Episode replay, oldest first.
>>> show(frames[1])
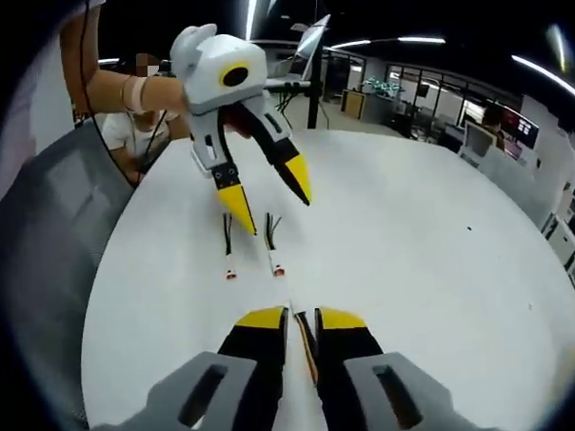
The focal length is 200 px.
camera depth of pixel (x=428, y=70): 292.1 centimetres.
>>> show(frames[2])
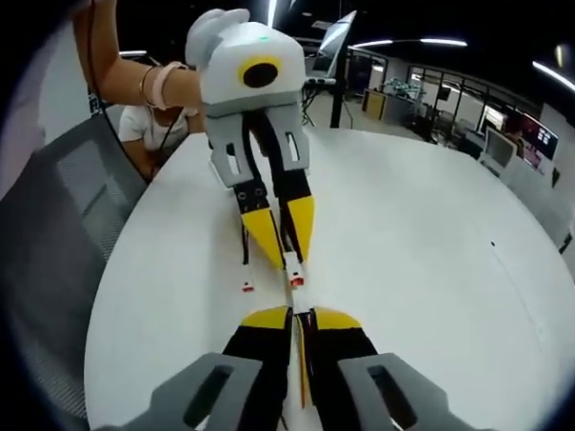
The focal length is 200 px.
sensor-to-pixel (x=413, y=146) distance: 55.1 centimetres.
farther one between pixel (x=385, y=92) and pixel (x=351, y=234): Pixel (x=385, y=92).
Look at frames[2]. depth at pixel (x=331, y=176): 33.1 centimetres.
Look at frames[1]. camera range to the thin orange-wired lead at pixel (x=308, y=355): 12.8 centimetres.
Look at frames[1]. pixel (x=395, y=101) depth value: 387.4 centimetres.
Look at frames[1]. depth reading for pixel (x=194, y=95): 13.3 centimetres.
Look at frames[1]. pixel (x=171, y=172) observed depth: 34.6 centimetres.
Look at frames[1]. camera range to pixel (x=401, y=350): 12.6 centimetres.
